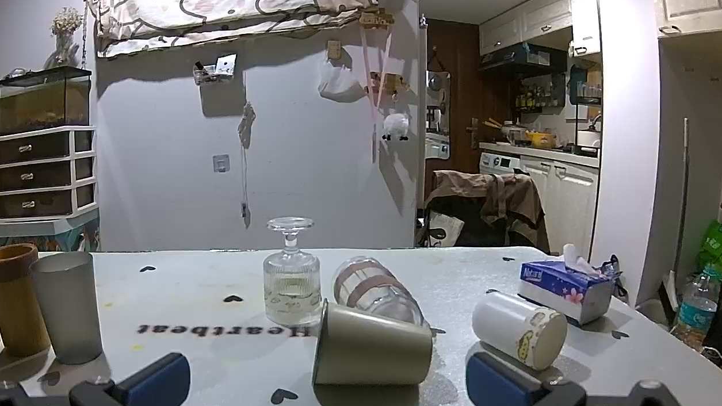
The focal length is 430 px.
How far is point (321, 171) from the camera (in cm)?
138.4
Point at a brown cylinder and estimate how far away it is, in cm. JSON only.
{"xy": [20, 319], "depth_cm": 39.1}
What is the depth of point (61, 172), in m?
1.12
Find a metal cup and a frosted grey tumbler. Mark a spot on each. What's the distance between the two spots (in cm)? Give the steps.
Metal cup: at (362, 348), depth ~ 36.0 cm
Frosted grey tumbler: at (64, 278), depth ~ 37.1 cm
Gap in the image plane ~ 30.0 cm
Depth gap = 37.1 - 36.0 = 1.1 cm
Straight-line distance = sqrt(gap in the image plane**2 + depth gap**2) = sqrt(30.0**2 + 1.1**2) = 30.0 cm
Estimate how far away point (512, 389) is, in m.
0.10
